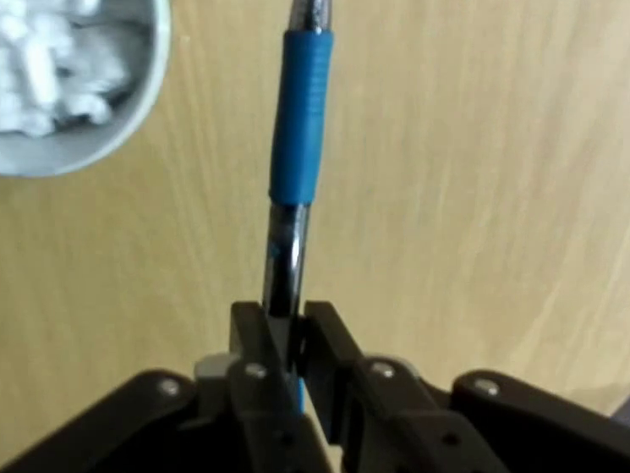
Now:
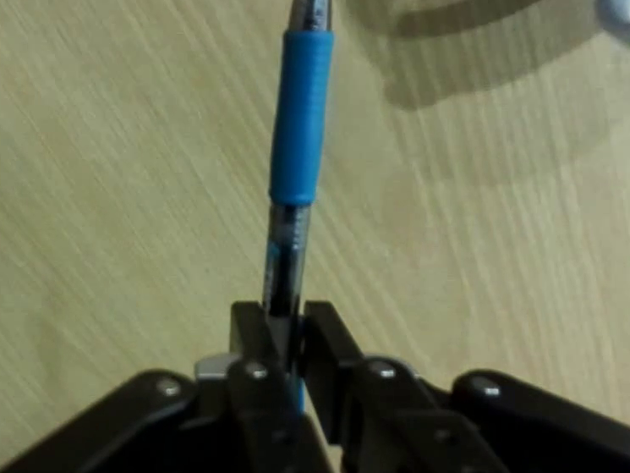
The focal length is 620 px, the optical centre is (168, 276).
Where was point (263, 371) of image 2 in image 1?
on the gripper
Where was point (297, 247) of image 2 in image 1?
moved
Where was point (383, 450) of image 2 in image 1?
on the gripper
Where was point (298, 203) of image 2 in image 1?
moved
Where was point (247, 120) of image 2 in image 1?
out of view
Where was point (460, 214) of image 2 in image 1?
out of view
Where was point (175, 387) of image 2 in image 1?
on the gripper
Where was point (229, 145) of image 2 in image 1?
out of view
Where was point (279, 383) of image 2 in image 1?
on the gripper
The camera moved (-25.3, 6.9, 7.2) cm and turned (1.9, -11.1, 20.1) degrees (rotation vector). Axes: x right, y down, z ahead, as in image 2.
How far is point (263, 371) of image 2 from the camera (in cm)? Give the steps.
Match in image 1: it moves with the camera, so can't triangulate
Depth by eye ≈ 12.7 cm
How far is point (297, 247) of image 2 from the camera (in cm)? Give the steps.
Match in image 1: it moved, so can't triangulate
Depth by eye ≈ 15.4 cm
